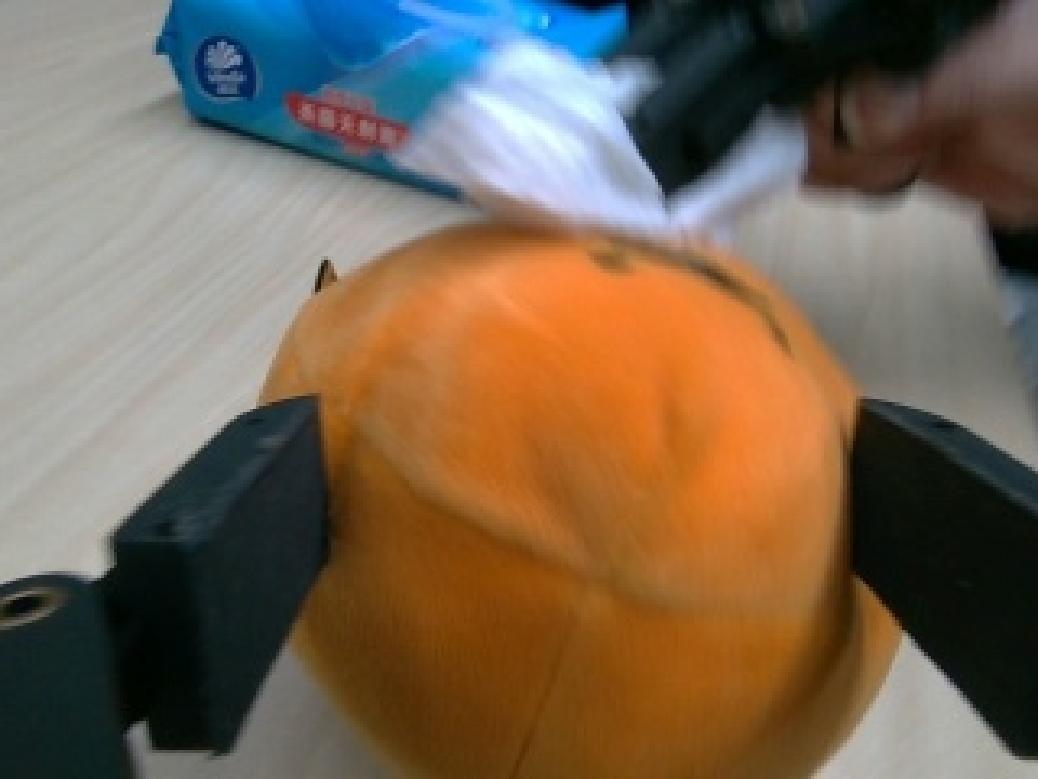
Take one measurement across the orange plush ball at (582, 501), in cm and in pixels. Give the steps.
True size ≈ 6.6 cm
Edges: (332, 501), (844, 501)
Size in pixels = 844 − 332 = 512 px
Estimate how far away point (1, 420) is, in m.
0.201
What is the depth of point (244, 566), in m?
0.068
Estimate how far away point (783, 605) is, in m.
0.083
